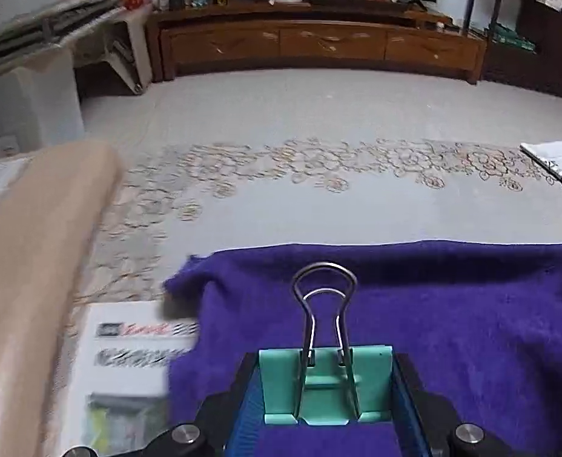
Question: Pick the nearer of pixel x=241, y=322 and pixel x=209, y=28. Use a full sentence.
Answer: Of pixel x=241, y=322 and pixel x=209, y=28, nearest the camera position is pixel x=241, y=322.

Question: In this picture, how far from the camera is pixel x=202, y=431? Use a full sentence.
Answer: Pixel x=202, y=431 has a depth from the camera of 7 centimeters.

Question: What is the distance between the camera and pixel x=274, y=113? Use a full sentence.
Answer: The camera is separated from pixel x=274, y=113 by 149 centimeters.

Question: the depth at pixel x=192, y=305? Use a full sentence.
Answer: Relative to the camera, pixel x=192, y=305 sits at a depth of 27 centimeters.

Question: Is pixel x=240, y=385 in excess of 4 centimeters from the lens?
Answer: yep

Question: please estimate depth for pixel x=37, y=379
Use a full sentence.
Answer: The range from the camera to pixel x=37, y=379 is 21 centimeters.

